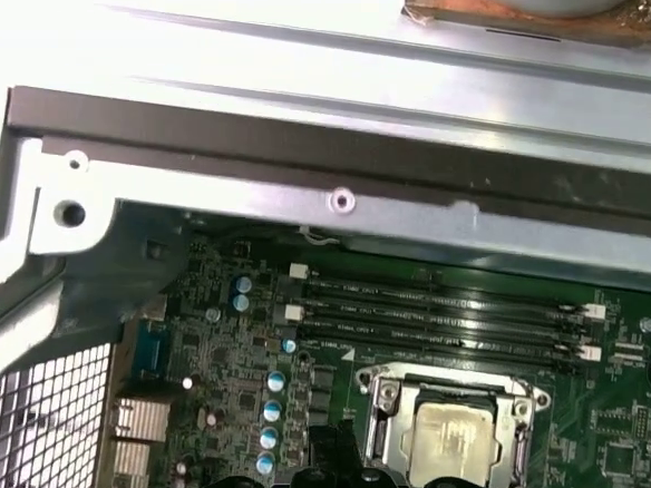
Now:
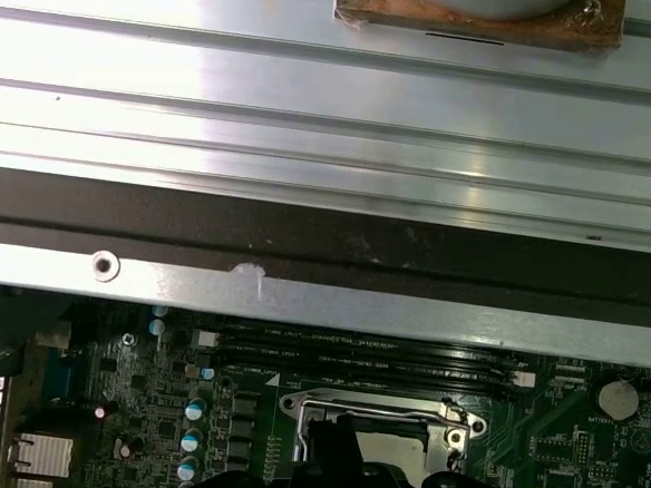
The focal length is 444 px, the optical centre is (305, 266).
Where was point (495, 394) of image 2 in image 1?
[560, 369]
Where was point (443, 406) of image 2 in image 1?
[509, 380]
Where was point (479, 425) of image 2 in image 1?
[543, 398]
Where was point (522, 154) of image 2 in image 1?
[577, 144]
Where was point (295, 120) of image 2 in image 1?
[363, 111]
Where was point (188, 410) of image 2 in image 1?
[271, 381]
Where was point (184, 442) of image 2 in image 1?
[266, 412]
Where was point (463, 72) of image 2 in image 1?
[521, 67]
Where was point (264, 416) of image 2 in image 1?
[339, 389]
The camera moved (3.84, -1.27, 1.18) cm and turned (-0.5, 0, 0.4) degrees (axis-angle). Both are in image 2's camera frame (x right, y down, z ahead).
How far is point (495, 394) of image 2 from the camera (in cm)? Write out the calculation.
In image 1: (560, 369)
Lens distortion: small
With the camera's turn undone = (560, 369) rotated by (0.5, 0, -0.4) degrees = (560, 363)
Parallax in x = 560 - 495 = 65 px
Pixels from centre = 560 - 305 = 255 px
Depth = (focal length * move right - pixels from centre * move ahead) / parallax = (444 * 3.84 - 255 * 1.18) / 65 = (1704.96 - 300.9) / 65 = 1404.06 / 65 = 21.6 cm
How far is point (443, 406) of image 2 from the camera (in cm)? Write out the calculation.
In image 1: (509, 380)
Lens distortion: small
With the camera's turn undone = (509, 380) rotated by (0.5, 0, -0.4) degrees = (509, 374)
Parallax in x = 509 - 443 = 66 px
Pixels from centre = 509 - 305 = 204 px
Depth = (focal length * move right - pixels from centre * move ahead) / parallax = (444 * 3.84 - 204 * 1.18) / 66 = (1704.96 - 240.72) / 66 = 1464.24 / 66 = 22.2 cm
